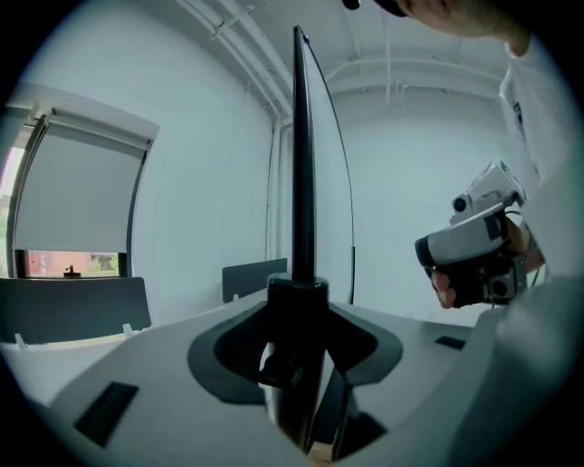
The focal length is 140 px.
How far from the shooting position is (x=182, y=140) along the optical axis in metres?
0.584

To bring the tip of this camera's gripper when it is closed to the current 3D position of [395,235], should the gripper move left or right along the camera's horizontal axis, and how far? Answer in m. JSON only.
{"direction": "right", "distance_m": 1.007}

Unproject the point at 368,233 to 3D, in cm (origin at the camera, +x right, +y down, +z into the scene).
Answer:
(76.3, -0.7, 128.9)

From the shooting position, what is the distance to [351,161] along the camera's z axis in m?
1.401

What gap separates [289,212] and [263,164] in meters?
0.581

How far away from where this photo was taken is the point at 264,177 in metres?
1.306

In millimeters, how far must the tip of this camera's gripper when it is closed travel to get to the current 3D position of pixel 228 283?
817

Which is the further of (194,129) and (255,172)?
(255,172)

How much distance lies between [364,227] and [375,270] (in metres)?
0.446

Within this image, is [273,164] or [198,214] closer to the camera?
[198,214]

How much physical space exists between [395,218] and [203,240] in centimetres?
164.6

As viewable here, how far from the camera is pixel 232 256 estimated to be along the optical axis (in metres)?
0.963

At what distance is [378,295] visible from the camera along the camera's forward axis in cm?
118.9

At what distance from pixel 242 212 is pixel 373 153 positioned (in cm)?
153.1

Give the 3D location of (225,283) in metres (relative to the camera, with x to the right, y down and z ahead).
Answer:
(-0.401, 0.299, 0.757)

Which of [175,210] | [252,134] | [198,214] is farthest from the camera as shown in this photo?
[252,134]

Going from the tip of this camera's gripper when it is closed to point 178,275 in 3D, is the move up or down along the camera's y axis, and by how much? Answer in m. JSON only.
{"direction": "down", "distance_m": 0.177}

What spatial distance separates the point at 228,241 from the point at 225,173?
19.48 inches

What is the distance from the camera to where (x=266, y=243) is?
1.332 meters

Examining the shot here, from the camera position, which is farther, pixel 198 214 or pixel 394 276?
pixel 394 276

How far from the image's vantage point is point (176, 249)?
612 mm

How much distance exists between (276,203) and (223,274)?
0.911m

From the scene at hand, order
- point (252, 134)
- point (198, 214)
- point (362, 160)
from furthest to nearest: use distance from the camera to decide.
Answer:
point (362, 160) > point (252, 134) > point (198, 214)

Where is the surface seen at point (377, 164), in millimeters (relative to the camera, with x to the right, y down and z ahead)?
(931, -761, 1283)

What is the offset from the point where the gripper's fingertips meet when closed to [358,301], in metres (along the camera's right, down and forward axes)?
(0.669, 0.648, 1.151)

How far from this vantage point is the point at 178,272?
61.1 cm

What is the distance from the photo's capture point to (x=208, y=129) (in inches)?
28.60
